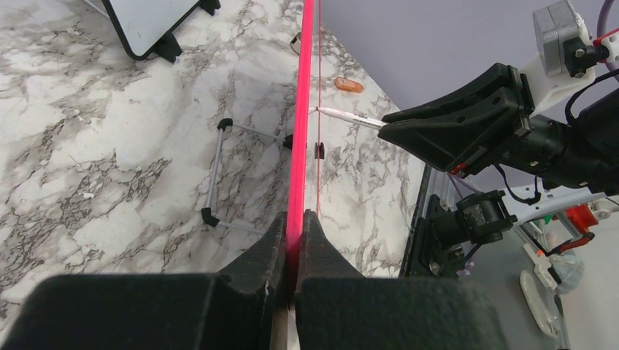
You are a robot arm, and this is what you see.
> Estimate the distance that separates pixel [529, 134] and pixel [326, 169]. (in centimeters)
~30.1 cm
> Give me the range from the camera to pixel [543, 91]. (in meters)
~0.256 m
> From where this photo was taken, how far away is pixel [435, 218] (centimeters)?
~65.6 cm
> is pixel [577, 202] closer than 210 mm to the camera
no
